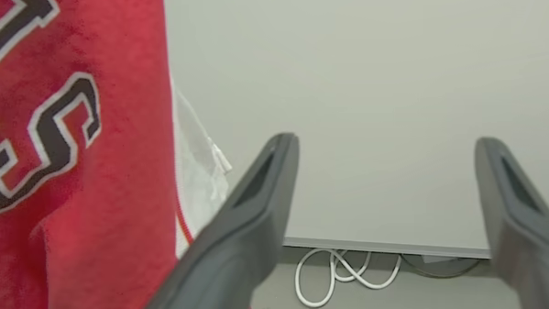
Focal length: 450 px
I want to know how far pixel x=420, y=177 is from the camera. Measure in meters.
0.729

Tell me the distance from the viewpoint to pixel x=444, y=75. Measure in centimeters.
63.9

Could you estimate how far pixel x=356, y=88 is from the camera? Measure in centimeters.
70.3

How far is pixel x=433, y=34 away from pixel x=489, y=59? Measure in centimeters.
9.2

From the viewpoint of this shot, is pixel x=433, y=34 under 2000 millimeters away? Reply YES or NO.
YES

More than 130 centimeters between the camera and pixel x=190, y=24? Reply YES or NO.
NO

